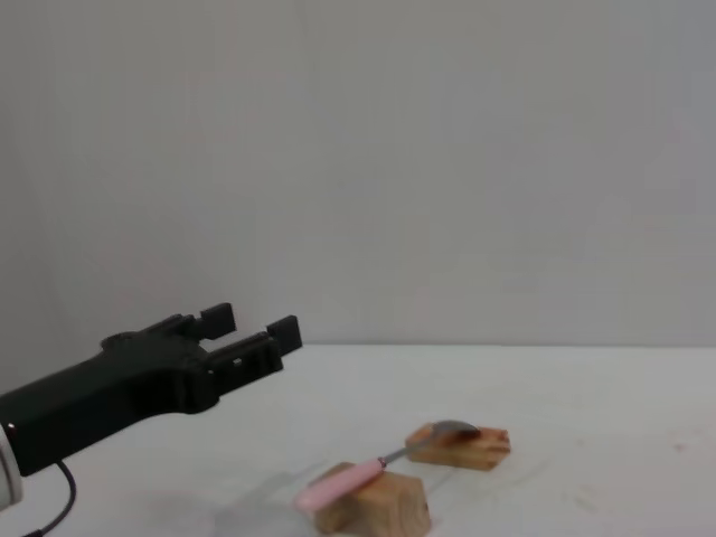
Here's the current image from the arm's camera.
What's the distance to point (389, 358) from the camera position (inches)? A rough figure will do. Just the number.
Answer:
25
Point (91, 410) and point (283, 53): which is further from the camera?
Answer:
point (283, 53)
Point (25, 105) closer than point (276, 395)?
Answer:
no
